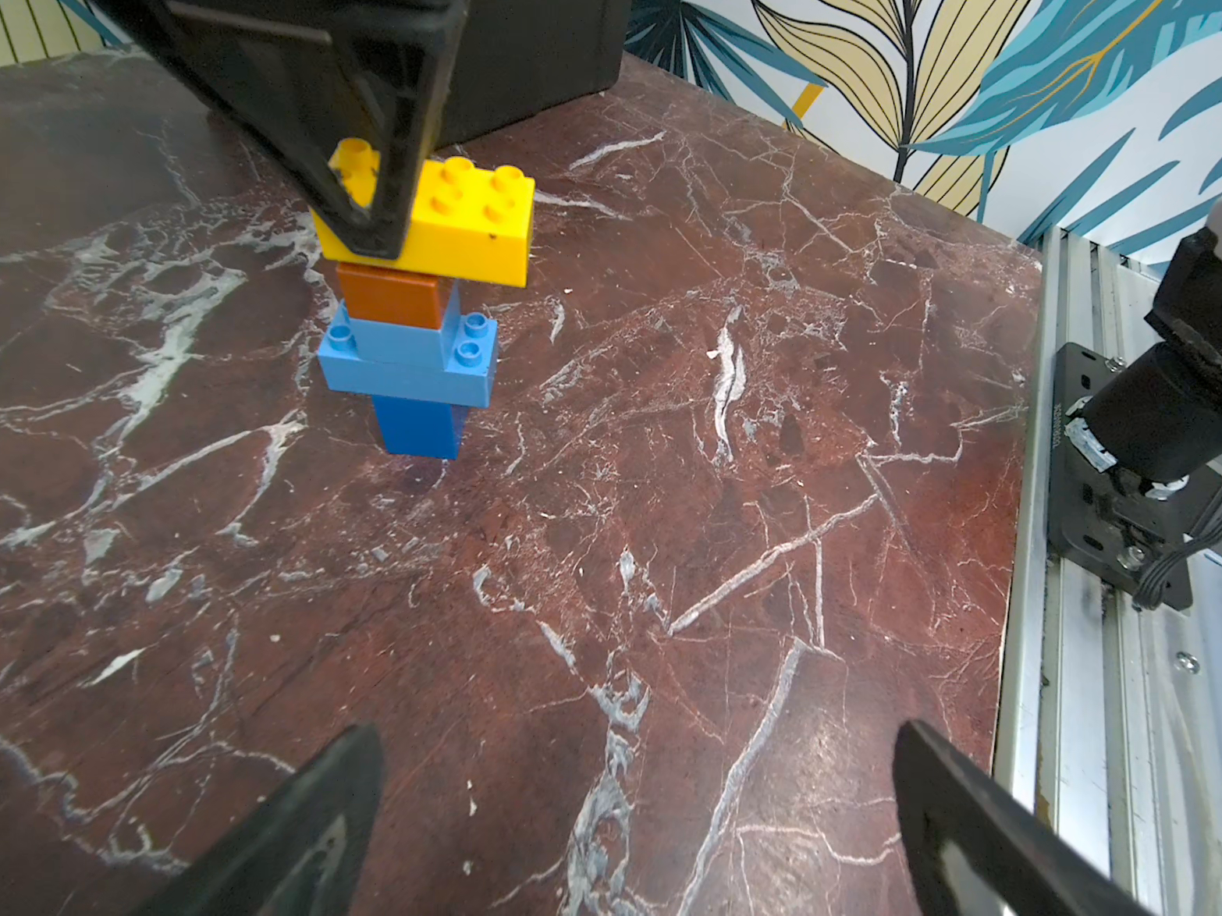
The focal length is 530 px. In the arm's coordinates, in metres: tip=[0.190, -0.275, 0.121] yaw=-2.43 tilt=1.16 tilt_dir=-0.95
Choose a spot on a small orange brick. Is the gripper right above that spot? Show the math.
Small orange brick: at (392, 296)
Where the gripper would land: (568, 815)
Gap right in the picture ≈ -0.081 m
Gap up in the picture ≈ 0.130 m
Picture right, in the arm's axes = (cos(yaw), sin(yaw)) = (cos(-2.43), sin(-2.43)) = (-0.757, -0.653)
Picture up, in the arm's axes = (-sin(yaw), cos(yaw)) = (0.653, -0.757)
Move = gap right × picture right + gap up × picture up = -0.081 × (-0.757, -0.653) + 0.130 × (0.653, -0.757) = (0.146, -0.046) m
Target = tip + move = (0.190, -0.275) + (0.146, -0.046) = (0.336, -0.321) m
Length of the move = √(0.146² + (-0.046)²) = 0.153 m
Lined up (within 0.02 m)? 0.153 ≥ 0.02, so no
